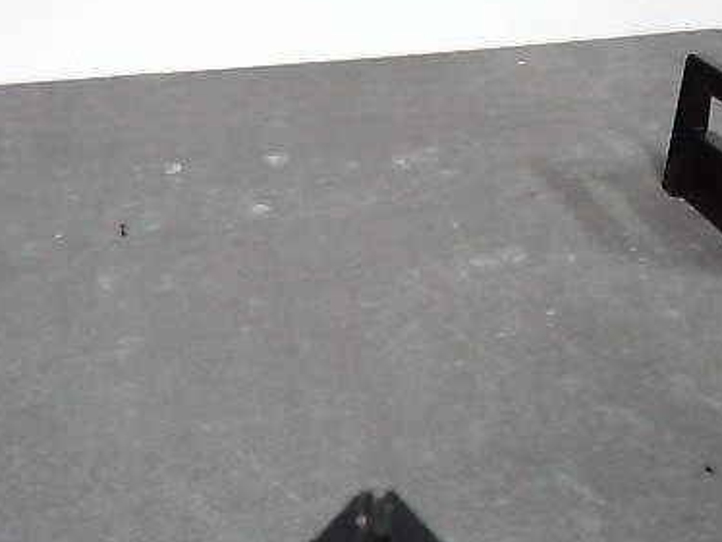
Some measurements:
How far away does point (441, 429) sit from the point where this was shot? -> 336 millimetres
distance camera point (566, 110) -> 631 millimetres
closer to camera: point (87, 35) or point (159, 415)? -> point (159, 415)
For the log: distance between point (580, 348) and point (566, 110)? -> 295 millimetres
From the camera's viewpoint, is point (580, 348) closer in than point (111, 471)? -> no
